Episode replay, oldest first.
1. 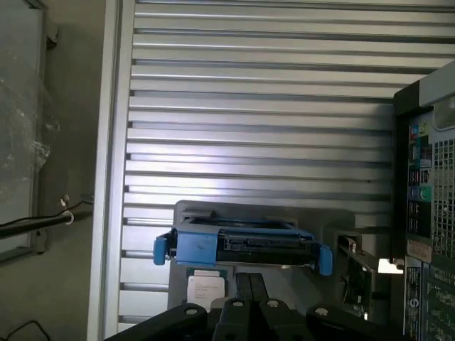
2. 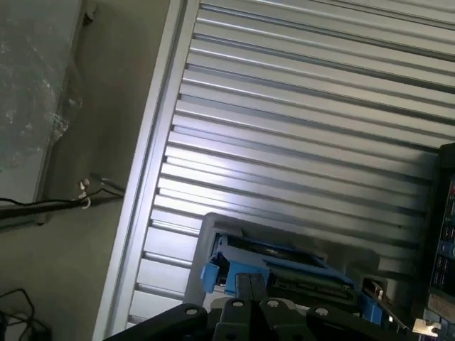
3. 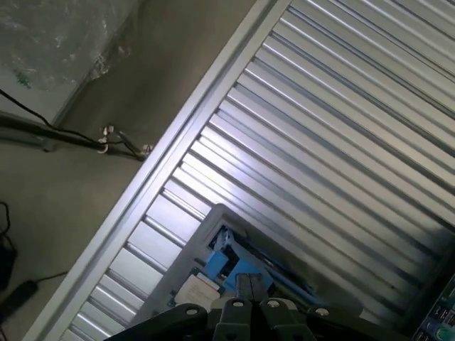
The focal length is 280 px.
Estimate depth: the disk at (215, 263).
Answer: 175 millimeters.
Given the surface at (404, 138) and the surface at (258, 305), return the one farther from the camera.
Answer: The surface at (404, 138).
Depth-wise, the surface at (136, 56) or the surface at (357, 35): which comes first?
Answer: The surface at (357, 35).
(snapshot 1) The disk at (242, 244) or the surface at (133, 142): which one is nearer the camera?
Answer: The disk at (242, 244).
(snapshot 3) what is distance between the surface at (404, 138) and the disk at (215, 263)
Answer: 296 millimeters.
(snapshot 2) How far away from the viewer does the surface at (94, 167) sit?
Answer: 1185 millimeters.
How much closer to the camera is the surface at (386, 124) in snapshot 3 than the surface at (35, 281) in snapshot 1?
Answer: 846 millimeters.
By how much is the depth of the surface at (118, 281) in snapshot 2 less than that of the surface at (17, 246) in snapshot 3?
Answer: 836 millimeters.
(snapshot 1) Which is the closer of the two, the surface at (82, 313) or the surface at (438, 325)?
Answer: The surface at (438, 325).
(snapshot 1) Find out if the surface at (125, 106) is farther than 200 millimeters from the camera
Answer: Yep.
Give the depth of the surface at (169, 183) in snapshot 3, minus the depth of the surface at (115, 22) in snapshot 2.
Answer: -884 millimeters.
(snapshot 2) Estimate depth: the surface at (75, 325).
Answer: 1160 millimeters.
